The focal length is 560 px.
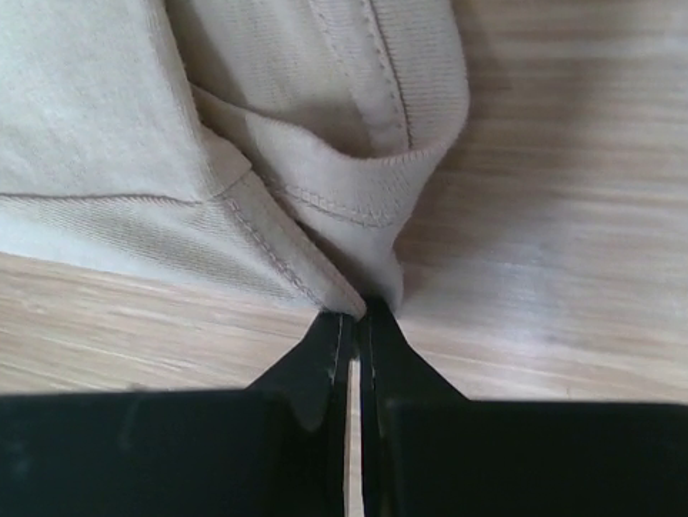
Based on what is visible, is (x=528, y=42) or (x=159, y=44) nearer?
(x=528, y=42)

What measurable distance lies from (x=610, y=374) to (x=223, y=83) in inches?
4.56

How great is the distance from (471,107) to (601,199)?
3.1 cm

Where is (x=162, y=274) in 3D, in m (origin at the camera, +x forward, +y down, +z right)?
(0.161, 0.005, -0.052)

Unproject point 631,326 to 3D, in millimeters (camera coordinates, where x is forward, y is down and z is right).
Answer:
(125, 15, 66)

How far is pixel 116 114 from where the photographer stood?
0.128 metres

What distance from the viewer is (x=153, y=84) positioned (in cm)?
11.8

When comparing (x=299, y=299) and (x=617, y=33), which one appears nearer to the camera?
(x=617, y=33)

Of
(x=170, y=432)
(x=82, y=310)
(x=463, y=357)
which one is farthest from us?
(x=82, y=310)

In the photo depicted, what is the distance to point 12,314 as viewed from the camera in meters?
0.252

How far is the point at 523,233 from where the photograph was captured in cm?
11.8

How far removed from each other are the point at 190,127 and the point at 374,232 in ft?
0.150

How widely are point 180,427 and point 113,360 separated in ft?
0.762

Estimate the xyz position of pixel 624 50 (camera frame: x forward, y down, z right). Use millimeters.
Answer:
(85, -33, 45)

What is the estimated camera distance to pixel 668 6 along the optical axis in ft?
0.258

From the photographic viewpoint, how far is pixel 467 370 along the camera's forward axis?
0.159 m

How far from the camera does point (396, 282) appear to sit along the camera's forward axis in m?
0.133

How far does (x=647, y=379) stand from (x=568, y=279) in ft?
0.123

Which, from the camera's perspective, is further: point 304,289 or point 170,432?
point 304,289

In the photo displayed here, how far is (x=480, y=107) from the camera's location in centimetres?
10.1

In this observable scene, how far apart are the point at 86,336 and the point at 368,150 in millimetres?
176

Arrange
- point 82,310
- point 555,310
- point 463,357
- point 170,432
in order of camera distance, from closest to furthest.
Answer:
point 170,432
point 555,310
point 463,357
point 82,310

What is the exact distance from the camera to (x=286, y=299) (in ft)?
0.481
